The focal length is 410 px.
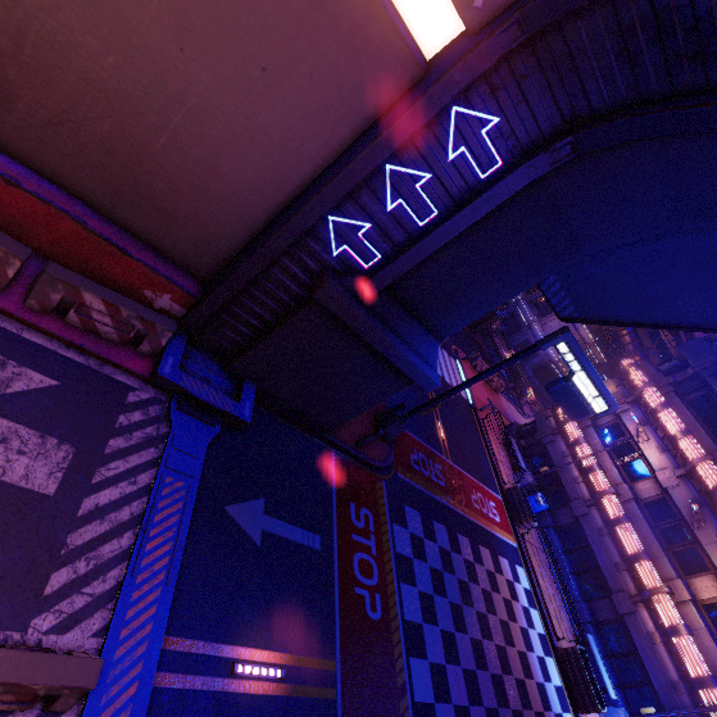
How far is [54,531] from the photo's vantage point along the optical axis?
6.13 meters

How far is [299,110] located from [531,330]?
174 ft

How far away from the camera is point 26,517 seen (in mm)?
5955

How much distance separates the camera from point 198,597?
7297 mm

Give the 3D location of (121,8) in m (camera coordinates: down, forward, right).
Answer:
(-5.15, 6.09, -3.50)

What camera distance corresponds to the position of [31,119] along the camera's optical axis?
6.94 m

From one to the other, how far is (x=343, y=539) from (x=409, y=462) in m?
5.99

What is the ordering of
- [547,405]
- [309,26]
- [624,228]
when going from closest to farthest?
1. [309,26]
2. [624,228]
3. [547,405]

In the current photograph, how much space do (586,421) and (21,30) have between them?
2955cm

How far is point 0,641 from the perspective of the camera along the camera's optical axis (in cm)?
509

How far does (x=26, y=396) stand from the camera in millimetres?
6794

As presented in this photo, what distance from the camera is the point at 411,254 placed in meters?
8.67

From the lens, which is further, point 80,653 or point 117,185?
point 117,185

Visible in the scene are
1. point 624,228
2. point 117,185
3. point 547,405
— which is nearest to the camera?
point 117,185

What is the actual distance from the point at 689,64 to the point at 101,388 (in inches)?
418

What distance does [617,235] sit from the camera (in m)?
8.67

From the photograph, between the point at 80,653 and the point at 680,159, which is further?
the point at 680,159

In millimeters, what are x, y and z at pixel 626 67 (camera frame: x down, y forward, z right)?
(-4182, 6074, 3853)

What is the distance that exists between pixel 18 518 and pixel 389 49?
924 cm

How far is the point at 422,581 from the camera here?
13.0 m

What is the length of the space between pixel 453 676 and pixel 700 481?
17637 mm

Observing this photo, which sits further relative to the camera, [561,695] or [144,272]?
[561,695]

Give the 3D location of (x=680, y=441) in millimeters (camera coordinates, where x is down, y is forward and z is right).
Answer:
(4460, 22001, 17064)
